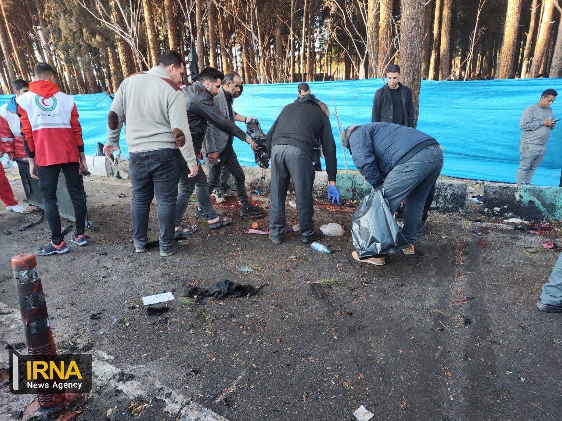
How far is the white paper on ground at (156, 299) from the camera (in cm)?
321.5
